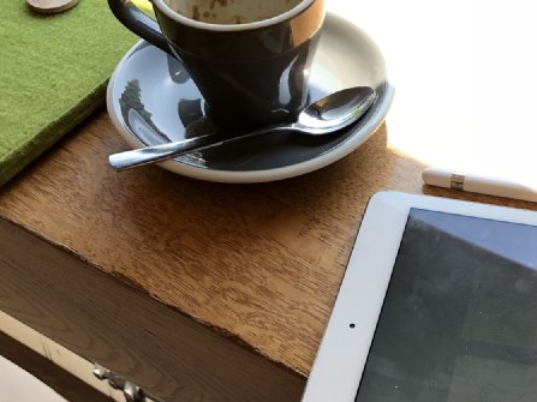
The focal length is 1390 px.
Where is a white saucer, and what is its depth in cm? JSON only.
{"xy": [267, 156], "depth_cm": 64.7}
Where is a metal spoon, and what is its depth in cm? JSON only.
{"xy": [305, 123], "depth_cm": 65.4}
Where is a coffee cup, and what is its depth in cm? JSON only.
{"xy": [233, 22], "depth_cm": 65.7}
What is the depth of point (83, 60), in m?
0.69
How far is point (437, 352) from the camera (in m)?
0.59
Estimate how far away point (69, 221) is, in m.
0.64
